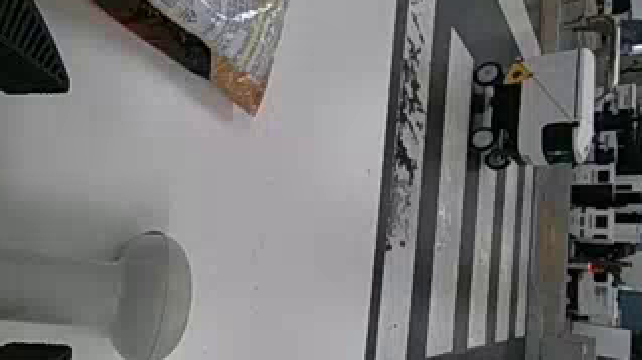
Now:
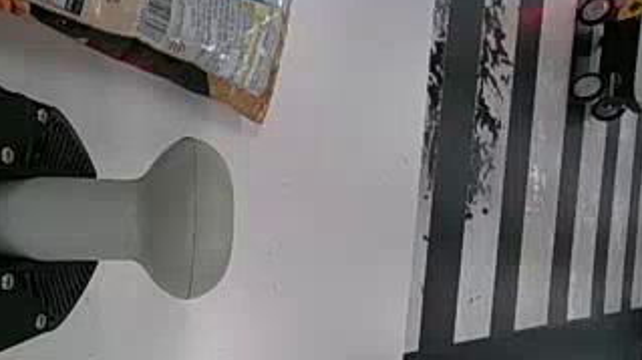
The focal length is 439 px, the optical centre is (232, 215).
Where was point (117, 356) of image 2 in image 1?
[98, 353]
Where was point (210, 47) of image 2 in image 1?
[219, 22]
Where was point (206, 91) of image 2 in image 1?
[208, 72]
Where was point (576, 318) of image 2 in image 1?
[474, 346]
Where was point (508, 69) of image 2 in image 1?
[421, 116]
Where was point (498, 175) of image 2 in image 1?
[413, 212]
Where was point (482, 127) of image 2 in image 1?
[400, 166]
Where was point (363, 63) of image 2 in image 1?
[337, 74]
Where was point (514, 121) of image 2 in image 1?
[426, 164]
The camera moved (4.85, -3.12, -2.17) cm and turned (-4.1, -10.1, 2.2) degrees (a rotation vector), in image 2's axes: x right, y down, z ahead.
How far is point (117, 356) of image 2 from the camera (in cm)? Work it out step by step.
In image 1: (98, 353)
Lens distortion: small
Corrected for the turn = (98, 353) rotated by (4.1, 10.1, -2.2) degrees = (185, 318)
Disparity in x = 185 − 117 = 68 px
Pixels from centre = 185 − 232 = -47 px
Depth = (focal length × move right − pixels from centre × move ahead) ÷ disparity = (439 × 4.85 − (-47) × (-2.17)) ÷ 68 = (2129.15 − 101.99) ÷ 68 = 2027.16 ÷ 68 = 29.8 cm
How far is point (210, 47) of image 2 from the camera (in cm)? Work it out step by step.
In image 1: (219, 22)
Lens distortion: small
Corrected for the turn = (219, 22) rotated by (4.1, 10.1, -2.2) degrees = (289, -20)
Disparity in x = 289 − 210 = 79 px
Pixels from centre = 289 − 232 = 57 px
Depth = (focal length × move right − pixels from centre × move ahead) ÷ disparity = (439 × 4.85 − 57 × (-2.17)) ÷ 79 = (2129.15 − (-123.69)) ÷ 79 = 2252.84 ÷ 79 = 28.5 cm
